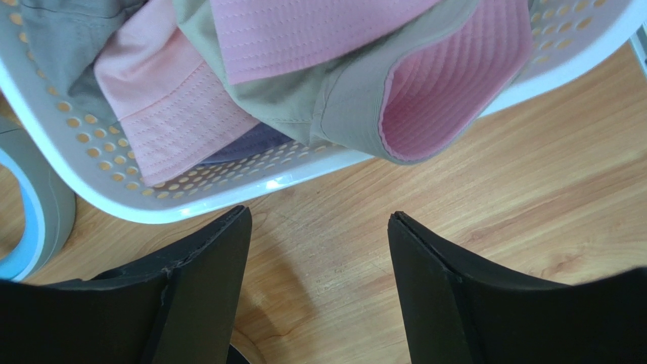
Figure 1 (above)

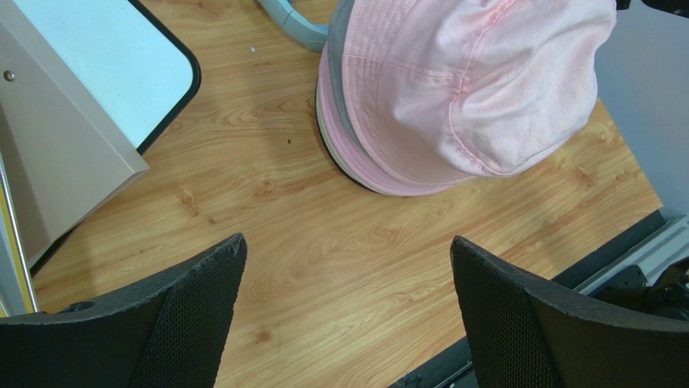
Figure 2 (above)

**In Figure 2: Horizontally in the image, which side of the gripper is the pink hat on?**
right

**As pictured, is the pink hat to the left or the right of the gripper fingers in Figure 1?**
left

